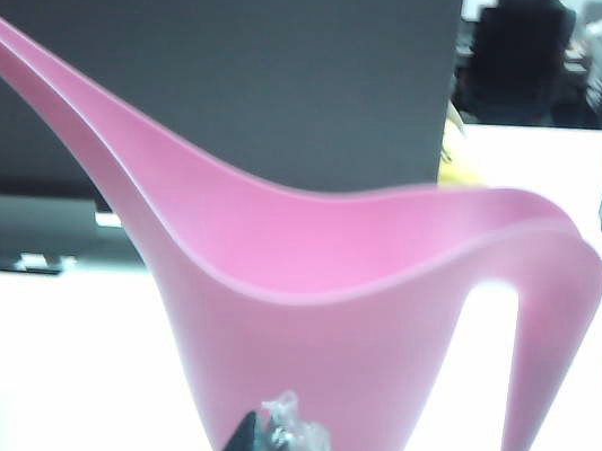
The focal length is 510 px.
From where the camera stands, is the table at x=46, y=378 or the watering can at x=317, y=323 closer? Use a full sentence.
In the depth comparison of the table at x=46, y=378 and the watering can at x=317, y=323, the closer one is the watering can.
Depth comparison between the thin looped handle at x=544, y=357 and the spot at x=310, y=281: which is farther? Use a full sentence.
Of the two, the thin looped handle at x=544, y=357 and the spot at x=310, y=281, the farther is the spot at x=310, y=281.
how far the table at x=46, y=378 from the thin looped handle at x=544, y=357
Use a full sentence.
The thin looped handle at x=544, y=357 lies at a distance from the table at x=46, y=378 of about 37.5 cm.
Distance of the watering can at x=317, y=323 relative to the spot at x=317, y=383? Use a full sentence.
The 3D distance between the spot at x=317, y=383 and the watering can at x=317, y=323 comes to 3.5 cm.
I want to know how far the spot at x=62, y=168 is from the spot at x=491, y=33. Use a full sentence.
Taking depth into account, the spot at x=62, y=168 and the spot at x=491, y=33 are 269.5 cm apart.
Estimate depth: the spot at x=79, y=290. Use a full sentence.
The estimated depth of the spot at x=79, y=290 from the camera is 55.3 cm.
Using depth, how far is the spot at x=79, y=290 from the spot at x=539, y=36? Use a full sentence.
The spot at x=539, y=36 lies at a distance from the spot at x=79, y=290 of about 288.6 cm.
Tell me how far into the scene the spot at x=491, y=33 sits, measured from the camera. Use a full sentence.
The distance between the lens and the spot at x=491, y=33 is 278.1 cm.
